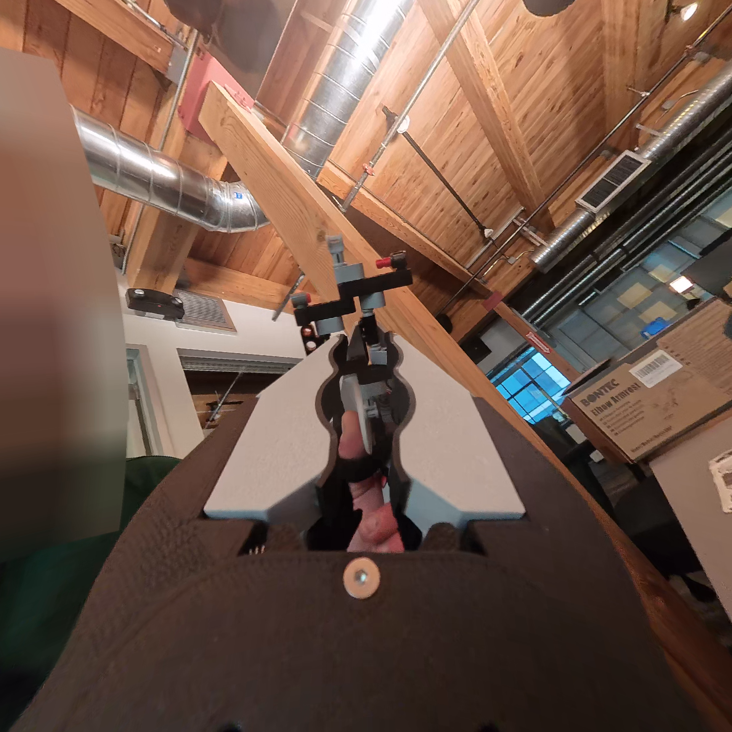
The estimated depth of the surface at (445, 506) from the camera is 65 mm.
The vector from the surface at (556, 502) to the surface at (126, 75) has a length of 2648 mm.
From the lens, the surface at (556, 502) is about 65 mm away.
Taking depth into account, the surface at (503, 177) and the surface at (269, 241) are 2985 mm apart.
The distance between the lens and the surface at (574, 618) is 45 mm.
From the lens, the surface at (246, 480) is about 69 mm away.
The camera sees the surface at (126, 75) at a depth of 1676 mm.
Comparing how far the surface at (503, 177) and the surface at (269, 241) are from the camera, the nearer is the surface at (269, 241).
